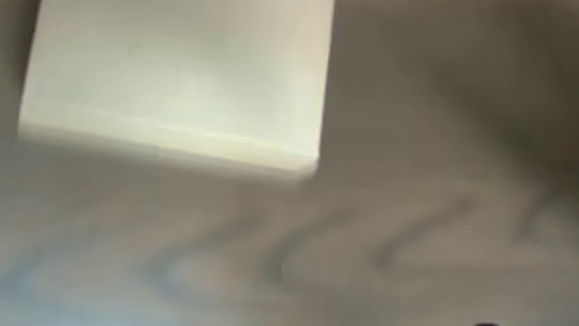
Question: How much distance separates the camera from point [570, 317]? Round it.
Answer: 64cm.

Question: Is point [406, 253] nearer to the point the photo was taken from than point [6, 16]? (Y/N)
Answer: N.

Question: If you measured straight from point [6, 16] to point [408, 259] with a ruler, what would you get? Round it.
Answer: 40cm.

